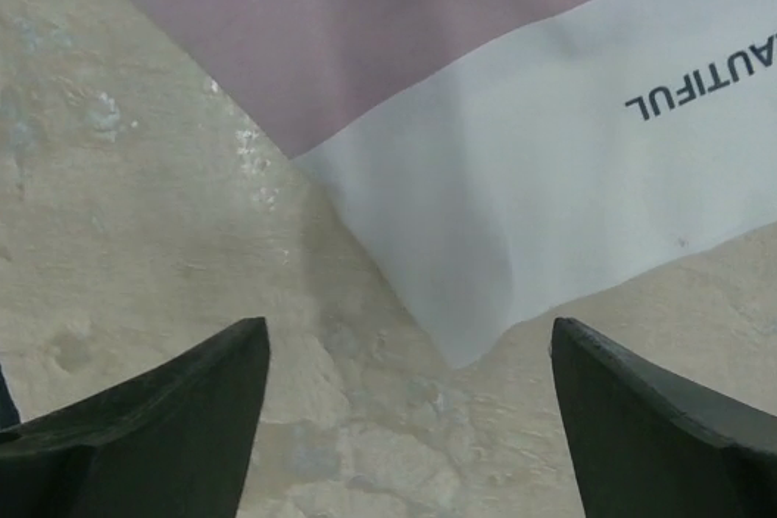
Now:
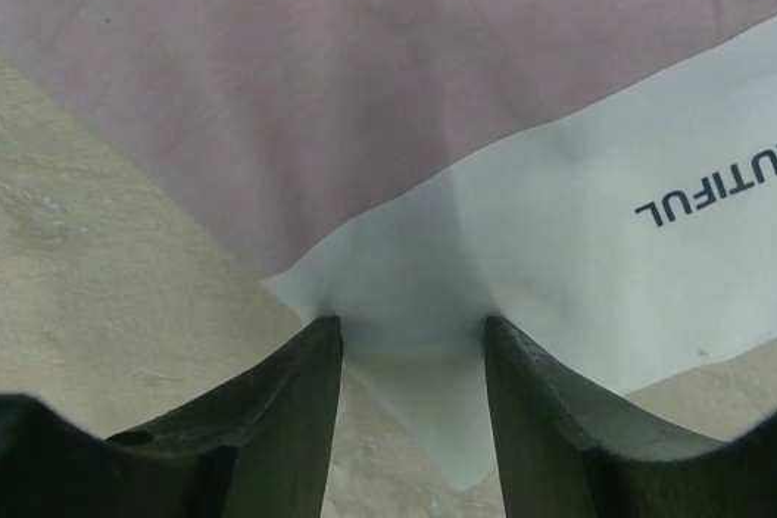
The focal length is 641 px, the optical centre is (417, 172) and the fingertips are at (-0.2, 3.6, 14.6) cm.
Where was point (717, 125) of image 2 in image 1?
[698, 26]
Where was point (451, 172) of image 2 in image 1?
[465, 61]
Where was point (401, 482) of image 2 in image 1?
[410, 376]
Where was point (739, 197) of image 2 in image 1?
[716, 95]
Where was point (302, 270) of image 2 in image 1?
[330, 149]
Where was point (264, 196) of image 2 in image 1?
[298, 82]
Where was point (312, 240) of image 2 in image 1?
[340, 123]
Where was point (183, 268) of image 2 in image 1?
[221, 161]
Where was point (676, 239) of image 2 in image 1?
[660, 132]
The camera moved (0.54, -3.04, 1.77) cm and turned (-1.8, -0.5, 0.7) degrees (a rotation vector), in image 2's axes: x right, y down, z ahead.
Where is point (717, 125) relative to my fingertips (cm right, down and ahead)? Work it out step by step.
In image 1: (698, 26)
Lens distortion: small
Corrected for the turn = (698, 26) rotated by (1.8, 0.5, -0.7) degrees = (705, 1)
Parallax in y = 1 - 125 = -124 px
Pixels from centre = 1 - 172 = -171 px
Depth = (focal length · move down - pixels from centre · move ahead) / parallax = (641 · (-3.04) - (-171) · 1.77) / (-124) = (-1948.64 - (-302.67)) / (-124) = -1645.97 / (-124) = 13.3 cm
Right of the camera = (x - centre x) · depth / focal length = (717 - 417) · 13.3 / 641 = 6.2 cm
Down from the camera = (y - centre y) · depth / focal length = (125 - 172) · 13.3 / 641 = -1.0 cm
Offset = (right, down, depth) - fingertips = (6.2, -1.0, 13.3) - (-0.2, 3.6, 14.6) = (6.4, -4.6, -1.3) cm
Between the fingers? no
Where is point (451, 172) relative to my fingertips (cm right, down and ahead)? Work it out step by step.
In image 1: (465, 61)
Lens distortion: small
Corrected for the turn = (465, 61) rotated by (1.8, 0.5, -0.7) degrees = (469, 39)
Parallax in y = 39 - 172 = -133 px
Pixels from centre = 39 - 172 = -133 px
Depth = (focal length · move down - pixels from centre · move ahead) / parallax = (641 · (-3.04) - (-133) · 1.77) / (-133) = (-1948.64 - (-235.41)) / (-133) = -1713.23 / (-133) = 12.9 cm
Right of the camera = (x - centre x) · depth / focal length = (451 - 417) · 12.9 / 641 = 0.7 cm
Down from the camera = (y - centre y) · depth / focal length = (172 - 172) · 12.9 / 641 = 0.0 cm
Offset = (right, down, depth) - fingertips = (0.7, 0.0, 12.9) - (-0.2, 3.6, 14.6) = (0.9, -3.6, -1.7) cm
Between the fingers? no
